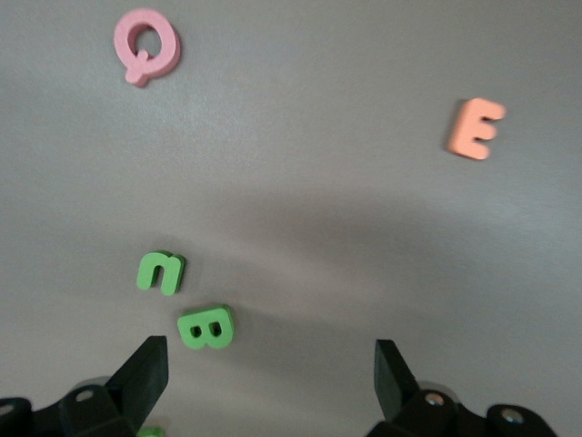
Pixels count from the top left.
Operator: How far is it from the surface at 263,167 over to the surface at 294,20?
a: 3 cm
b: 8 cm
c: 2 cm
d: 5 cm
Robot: b: 8 cm
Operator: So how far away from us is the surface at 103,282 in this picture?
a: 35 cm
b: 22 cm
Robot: b: 22 cm
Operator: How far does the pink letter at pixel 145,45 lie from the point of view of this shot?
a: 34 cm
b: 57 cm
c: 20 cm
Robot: c: 20 cm
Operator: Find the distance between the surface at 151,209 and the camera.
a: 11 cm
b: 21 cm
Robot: b: 21 cm
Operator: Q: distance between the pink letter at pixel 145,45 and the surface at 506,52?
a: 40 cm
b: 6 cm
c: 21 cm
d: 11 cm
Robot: c: 21 cm
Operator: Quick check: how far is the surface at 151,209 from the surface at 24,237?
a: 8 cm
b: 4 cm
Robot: a: 8 cm
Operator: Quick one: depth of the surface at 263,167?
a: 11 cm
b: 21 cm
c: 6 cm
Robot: b: 21 cm
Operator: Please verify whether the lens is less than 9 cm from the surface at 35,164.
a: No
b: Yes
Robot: a: No
